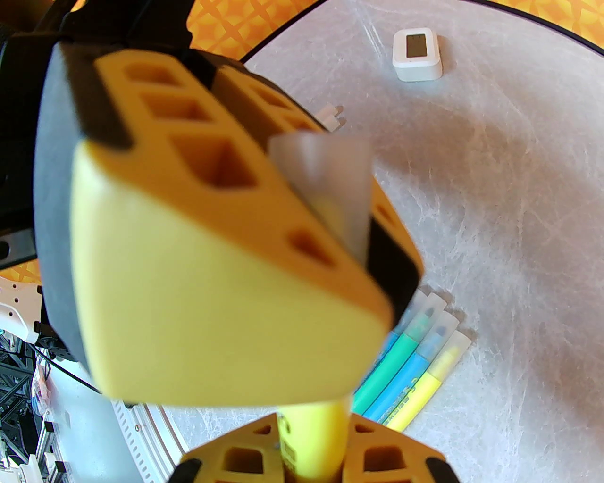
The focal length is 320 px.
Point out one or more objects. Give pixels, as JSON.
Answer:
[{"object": "yellow pen", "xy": [314, 410]}]

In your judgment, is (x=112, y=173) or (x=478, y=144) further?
(x=478, y=144)

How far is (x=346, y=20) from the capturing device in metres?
0.409

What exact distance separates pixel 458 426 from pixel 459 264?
0.394 ft

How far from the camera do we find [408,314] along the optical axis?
0.219 meters

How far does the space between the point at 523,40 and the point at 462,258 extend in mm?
323

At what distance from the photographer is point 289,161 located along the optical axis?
0.044 metres

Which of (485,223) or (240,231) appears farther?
(485,223)

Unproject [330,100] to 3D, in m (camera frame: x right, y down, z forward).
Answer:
(0.030, -0.192, 0.347)

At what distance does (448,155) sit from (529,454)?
256 mm

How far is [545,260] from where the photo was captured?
18.4 cm

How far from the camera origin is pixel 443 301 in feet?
0.691

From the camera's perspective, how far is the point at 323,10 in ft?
1.508

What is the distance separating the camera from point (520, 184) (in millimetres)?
211

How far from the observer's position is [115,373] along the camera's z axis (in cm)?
3.1

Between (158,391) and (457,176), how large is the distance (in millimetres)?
270

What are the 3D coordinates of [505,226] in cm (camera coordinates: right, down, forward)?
(15.6, -2.5, 20.8)

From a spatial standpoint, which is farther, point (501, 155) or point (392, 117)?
point (392, 117)
